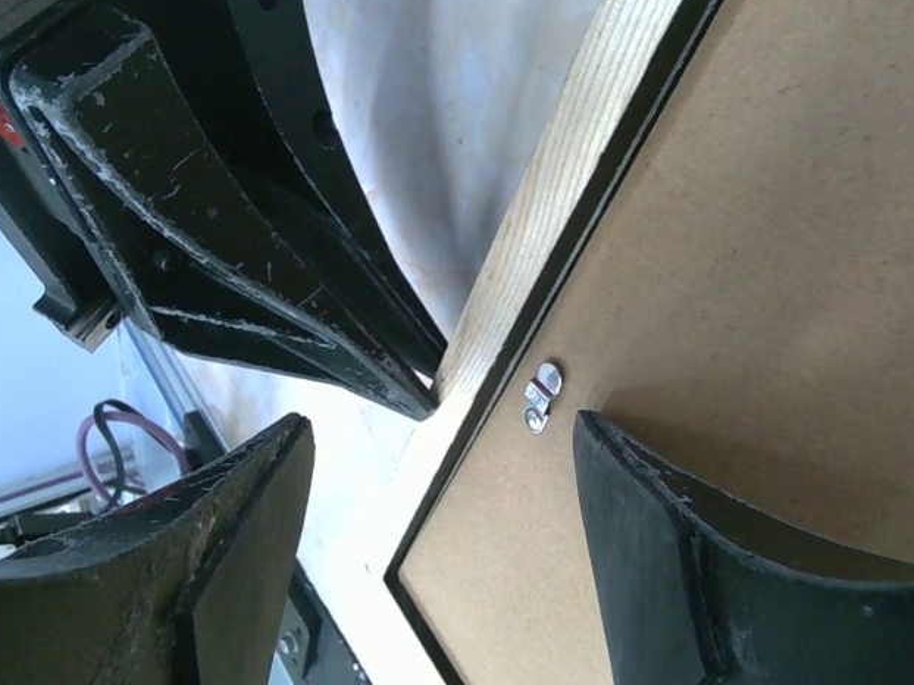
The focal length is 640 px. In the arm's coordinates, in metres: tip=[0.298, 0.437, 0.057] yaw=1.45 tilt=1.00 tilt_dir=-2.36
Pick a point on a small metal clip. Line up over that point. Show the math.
Small metal clip: pixel (544, 387)
Spot straight below the gripper: (527, 394)
Error right in the image ≈ 0.005 m
Error up in the image ≈ 0.004 m
Image right, in the arm's axes = (cos(yaw), sin(yaw)) = (cos(1.45), sin(1.45)) = (0.121, 0.993)
Image up, in the arm's axes = (-sin(yaw), cos(yaw)) = (-0.993, 0.121)
Move = error right · image right + error up · image up = 0.005 · (0.121, 0.993) + 0.004 · (-0.993, 0.121) = (-0.003, 0.005) m
Goal = tip + move = (0.298, 0.437) + (-0.003, 0.005) = (0.295, 0.442) m
Length of the move = √((-0.003)² + 0.005²) = 0.006 m
Lined up already (within 0.02 m)? 0.006 < 0.02, so yes
